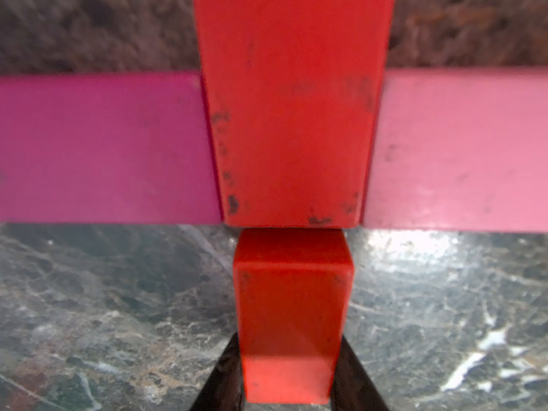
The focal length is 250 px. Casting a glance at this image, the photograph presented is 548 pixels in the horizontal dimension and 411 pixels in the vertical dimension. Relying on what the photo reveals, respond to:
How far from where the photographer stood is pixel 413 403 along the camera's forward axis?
111 mm

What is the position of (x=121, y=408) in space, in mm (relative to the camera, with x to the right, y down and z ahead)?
(-78, 98, 135)

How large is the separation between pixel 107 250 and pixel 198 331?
0.043 m

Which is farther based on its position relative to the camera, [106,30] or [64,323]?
[64,323]

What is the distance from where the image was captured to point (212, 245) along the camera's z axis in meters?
0.078

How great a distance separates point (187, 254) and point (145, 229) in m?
0.014

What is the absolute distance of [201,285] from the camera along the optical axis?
87mm

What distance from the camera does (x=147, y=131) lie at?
0.157 feet

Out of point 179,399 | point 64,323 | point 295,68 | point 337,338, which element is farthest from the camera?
point 179,399

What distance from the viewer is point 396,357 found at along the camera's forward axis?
96mm

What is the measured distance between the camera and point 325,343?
0.070 m

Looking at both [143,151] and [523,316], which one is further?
[523,316]

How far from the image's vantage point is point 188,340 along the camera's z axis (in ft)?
0.336

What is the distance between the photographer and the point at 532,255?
7.0 centimetres

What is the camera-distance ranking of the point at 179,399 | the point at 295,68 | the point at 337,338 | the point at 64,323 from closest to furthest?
the point at 295,68
the point at 337,338
the point at 64,323
the point at 179,399

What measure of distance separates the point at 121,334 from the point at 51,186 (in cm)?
7.3

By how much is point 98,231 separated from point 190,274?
3.0cm

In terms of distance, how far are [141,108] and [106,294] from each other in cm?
7.5

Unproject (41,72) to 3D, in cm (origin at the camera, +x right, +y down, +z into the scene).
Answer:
(-5.2, -2.8, 5.9)

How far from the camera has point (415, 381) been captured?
4.05 inches

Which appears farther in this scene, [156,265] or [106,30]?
[156,265]

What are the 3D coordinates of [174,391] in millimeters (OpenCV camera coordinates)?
(-47, 82, 122)

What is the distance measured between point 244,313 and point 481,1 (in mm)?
80
